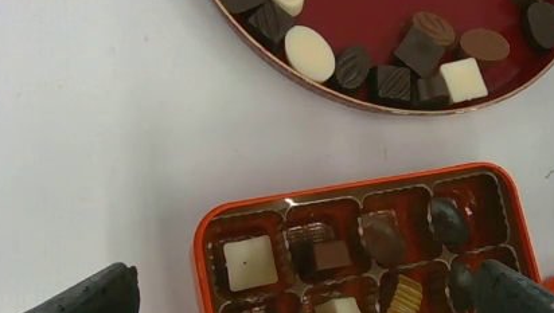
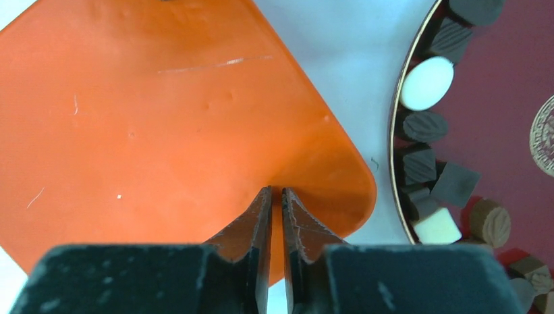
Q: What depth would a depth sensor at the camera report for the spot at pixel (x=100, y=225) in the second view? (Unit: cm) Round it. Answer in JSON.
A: {"estimate_cm": 16}
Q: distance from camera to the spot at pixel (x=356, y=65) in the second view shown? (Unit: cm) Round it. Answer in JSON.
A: {"estimate_cm": 21}
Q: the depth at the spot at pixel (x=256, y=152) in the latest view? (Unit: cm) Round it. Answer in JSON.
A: {"estimate_cm": 15}
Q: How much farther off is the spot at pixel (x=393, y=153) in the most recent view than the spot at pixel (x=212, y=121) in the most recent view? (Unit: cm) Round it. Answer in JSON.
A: {"estimate_cm": 6}
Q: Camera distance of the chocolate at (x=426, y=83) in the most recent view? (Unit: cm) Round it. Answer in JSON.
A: {"estimate_cm": 19}
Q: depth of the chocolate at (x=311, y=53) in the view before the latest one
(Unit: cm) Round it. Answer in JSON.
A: {"estimate_cm": 37}
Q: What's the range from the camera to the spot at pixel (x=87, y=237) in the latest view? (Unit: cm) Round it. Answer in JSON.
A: {"estimate_cm": 16}
